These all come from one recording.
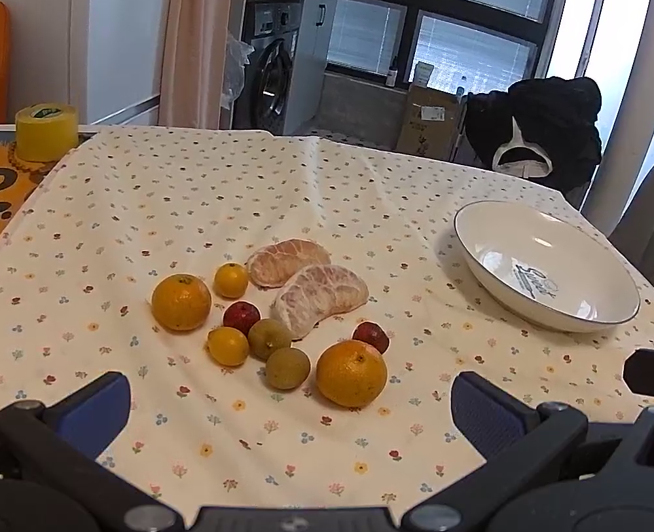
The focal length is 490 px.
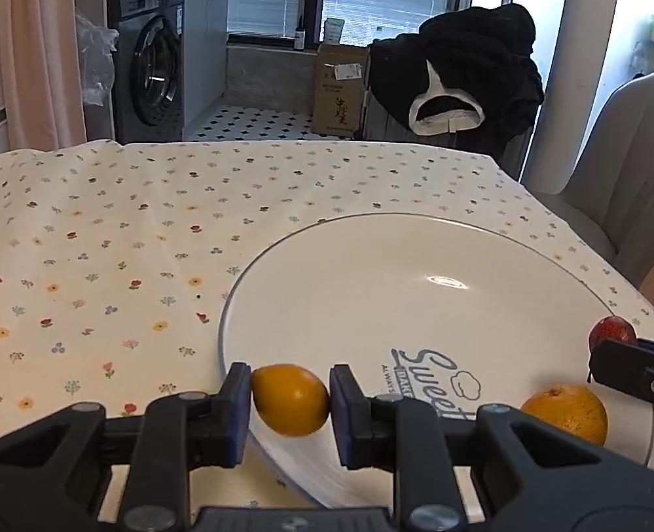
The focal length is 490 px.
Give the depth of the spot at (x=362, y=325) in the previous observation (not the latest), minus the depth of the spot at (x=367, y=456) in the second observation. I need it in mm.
226 mm

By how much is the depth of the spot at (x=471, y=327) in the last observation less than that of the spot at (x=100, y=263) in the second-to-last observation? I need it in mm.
85 mm

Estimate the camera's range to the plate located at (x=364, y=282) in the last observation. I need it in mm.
265 mm

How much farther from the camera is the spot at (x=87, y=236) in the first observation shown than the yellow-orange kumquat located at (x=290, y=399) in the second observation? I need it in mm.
234 mm

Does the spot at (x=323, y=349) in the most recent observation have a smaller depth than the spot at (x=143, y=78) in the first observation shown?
yes

